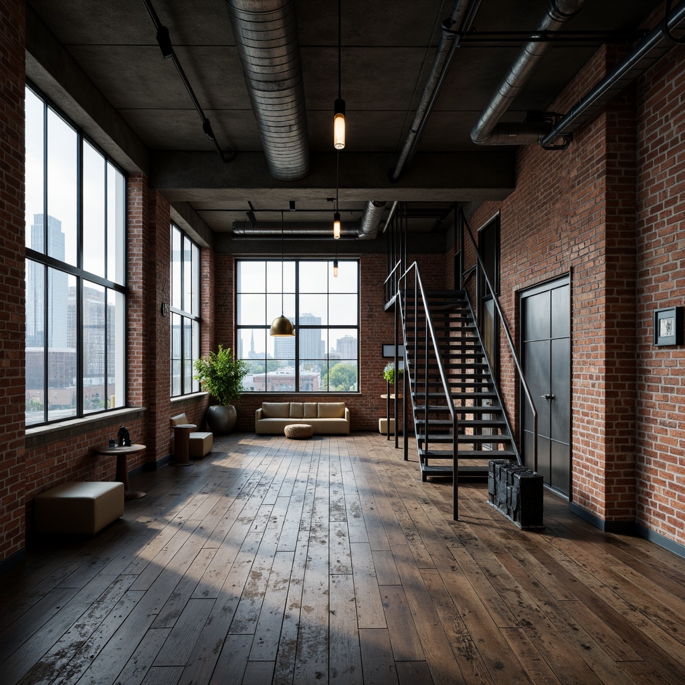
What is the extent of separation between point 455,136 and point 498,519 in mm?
4496

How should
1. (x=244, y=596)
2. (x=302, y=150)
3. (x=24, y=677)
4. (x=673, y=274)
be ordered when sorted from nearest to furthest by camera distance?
(x=24, y=677) < (x=244, y=596) < (x=673, y=274) < (x=302, y=150)

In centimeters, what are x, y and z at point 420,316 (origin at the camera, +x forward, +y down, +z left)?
(999, -48, -146)

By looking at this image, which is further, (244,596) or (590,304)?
(590,304)

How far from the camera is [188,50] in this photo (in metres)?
4.76

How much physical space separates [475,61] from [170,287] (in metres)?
5.41

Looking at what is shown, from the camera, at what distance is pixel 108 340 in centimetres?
635

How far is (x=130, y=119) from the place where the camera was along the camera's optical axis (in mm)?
6199

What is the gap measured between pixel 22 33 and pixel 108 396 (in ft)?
12.6

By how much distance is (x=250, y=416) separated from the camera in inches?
450

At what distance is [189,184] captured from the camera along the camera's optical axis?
705cm

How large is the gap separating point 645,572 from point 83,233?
5855 mm

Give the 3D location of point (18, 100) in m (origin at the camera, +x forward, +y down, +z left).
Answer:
(3.89, -1.76, 2.36)

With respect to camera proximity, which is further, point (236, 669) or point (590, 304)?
point (590, 304)

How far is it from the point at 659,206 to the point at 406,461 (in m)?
4.77

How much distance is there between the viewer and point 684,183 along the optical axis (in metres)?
3.87

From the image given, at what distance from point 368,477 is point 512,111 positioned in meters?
4.56

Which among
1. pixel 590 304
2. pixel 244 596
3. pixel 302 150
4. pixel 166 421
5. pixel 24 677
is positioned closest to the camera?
pixel 24 677

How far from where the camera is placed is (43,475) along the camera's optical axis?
178 inches

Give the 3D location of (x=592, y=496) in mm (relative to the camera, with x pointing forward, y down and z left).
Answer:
(4734, 1359, -2212)

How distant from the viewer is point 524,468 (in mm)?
5004

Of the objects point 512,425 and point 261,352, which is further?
point 261,352

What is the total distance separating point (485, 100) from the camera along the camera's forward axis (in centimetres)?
568
